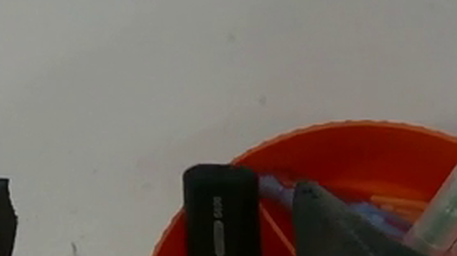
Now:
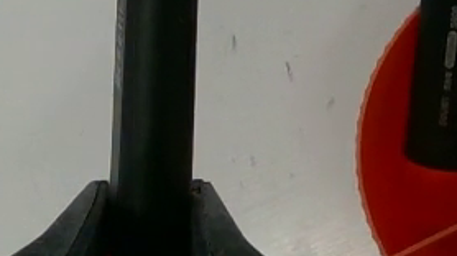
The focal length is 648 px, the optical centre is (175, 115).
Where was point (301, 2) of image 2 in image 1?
[87, 180]
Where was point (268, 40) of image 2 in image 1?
[54, 220]
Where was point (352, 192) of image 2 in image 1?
out of view
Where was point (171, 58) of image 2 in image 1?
moved
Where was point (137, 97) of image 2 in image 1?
moved
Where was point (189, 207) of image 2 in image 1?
on the gripper
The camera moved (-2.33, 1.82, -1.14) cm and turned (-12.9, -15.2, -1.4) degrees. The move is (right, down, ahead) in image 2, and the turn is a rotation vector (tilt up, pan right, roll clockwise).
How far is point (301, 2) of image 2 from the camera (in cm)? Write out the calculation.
In image 1: (87, 180)
Lens distortion: small
Without the rotation = (87, 180) rotated by (12.9, 15.2, 1.4) degrees = (261, 33)
Disparity in x = 261 − 301 = -40 px
Pixels from centre = 261 − 175 = 86 px
Depth = (focal length × move right − pixels from centre × move ahead) ÷ disparity = (648 × (-2.33) − 86 × (-1.14)) ÷ (-40) = (-1509.84 − (-98.04)) ÷ (-40) = -1411.8 ÷ (-40) = 35.3 cm
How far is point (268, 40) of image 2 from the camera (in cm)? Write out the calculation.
In image 1: (54, 220)
Lens distortion: small
Without the rotation = (54, 220) rotated by (12.9, 15.2, 1.4) degrees = (228, 71)
Disparity in x = 228 − 268 = -40 px
Pixels from centre = 228 − 175 = 53 px
Depth = (focal length × move right − pixels from centre × move ahead) ÷ disparity = (648 × (-2.33) − 53 × (-1.14)) ÷ (-40) = (-1509.84 − (-60.42)) ÷ (-40) = -1449.42 ÷ (-40) = 36.2 cm
